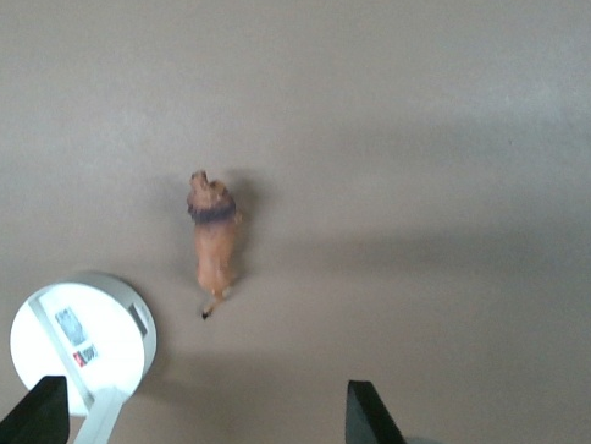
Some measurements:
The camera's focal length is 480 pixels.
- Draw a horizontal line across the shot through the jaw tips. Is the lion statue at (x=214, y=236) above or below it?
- above
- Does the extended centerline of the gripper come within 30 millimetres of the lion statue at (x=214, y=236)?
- no
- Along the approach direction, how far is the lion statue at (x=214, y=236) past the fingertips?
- 17.2 centimetres
